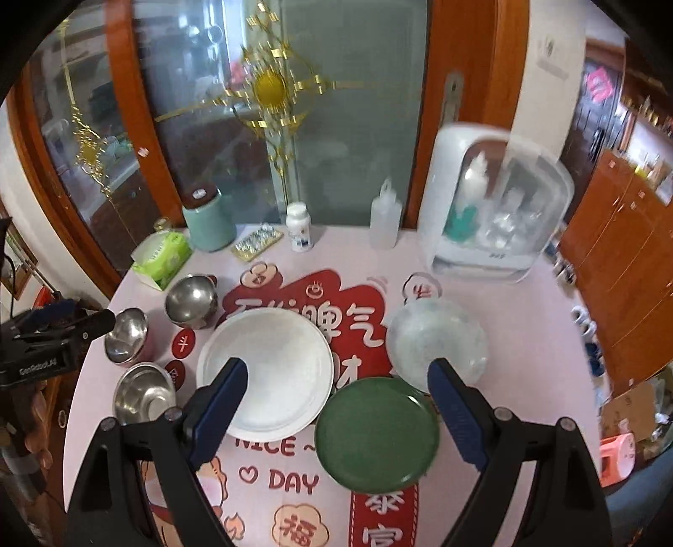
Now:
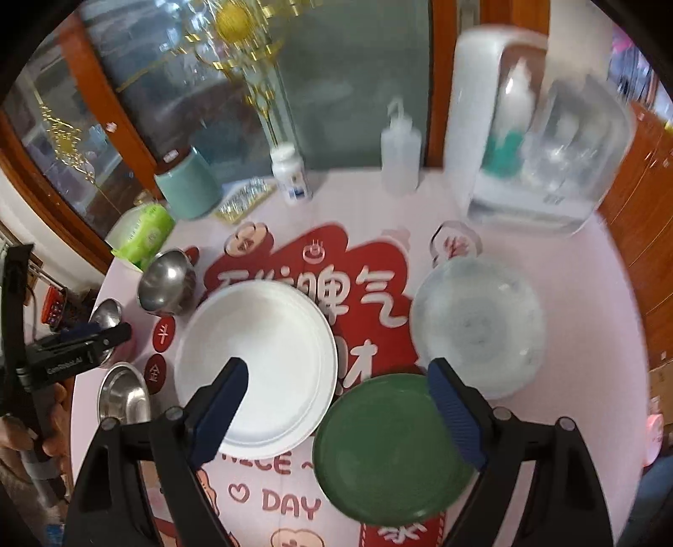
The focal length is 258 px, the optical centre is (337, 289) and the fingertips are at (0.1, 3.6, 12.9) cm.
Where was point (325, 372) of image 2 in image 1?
[323, 377]
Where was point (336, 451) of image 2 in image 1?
[332, 435]
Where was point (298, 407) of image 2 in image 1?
[301, 402]
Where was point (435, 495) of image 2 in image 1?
[413, 470]
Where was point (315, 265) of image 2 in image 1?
[316, 300]
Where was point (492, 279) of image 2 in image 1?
[447, 315]
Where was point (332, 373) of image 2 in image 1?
[329, 377]
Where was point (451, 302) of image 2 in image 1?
[416, 331]
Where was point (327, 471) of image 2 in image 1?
[324, 452]
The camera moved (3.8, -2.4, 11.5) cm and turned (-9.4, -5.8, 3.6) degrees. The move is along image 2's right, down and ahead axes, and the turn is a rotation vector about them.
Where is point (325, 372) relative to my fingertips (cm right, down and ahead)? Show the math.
Same point in image 1: (323, 377)
Lens distortion: small
Corrected for the turn = (323, 377) rotated by (9.4, 5.8, -3.6) degrees = (353, 332)
Parallax in y = 332 - 372 = -40 px
Pixels from centre = 332 - 289 = 43 px
Depth = (focal length * move down - pixels from centre * move ahead) / parallax = (258 * (-2.4) - 43 * 11.5) / (-40) = (-619.2 - 494.5) / (-40) = -1113.7 / (-40) = 27.8 cm
Right of the camera: about -1.3 cm
Down from the camera: about 9.3 cm
Offset = (right, down, depth) - fingertips = (-1.3, 9.3, 27.8) - (0.1, 3.6, 12.9) = (-1.4, 5.7, 14.9) cm
Between the fingers? no
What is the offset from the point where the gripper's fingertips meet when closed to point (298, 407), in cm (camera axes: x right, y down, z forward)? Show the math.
Same point in image 1: (301, 402)
Lens distortion: small
Corrected for the turn = (301, 402) rotated by (9.4, 5.8, -3.6) degrees = (334, 355)
Parallax in y = 355 - 407 = -52 px
Pixels from centre = 355 - 289 = 66 px
Depth = (focal length * move down - pixels from centre * move ahead) / parallax = (258 * (-2.4) - 66 * 11.5) / (-52) = (-619.2 - 759) / (-52) = -1378.2 / (-52) = 26.5 cm
Right of the camera: about -4.4 cm
Down from the camera: about 13.2 cm
Offset = (right, down, depth) - fingertips = (-4.4, 13.2, 26.5) - (0.1, 3.6, 12.9) = (-4.5, 9.6, 13.6) cm
Between the fingers? no
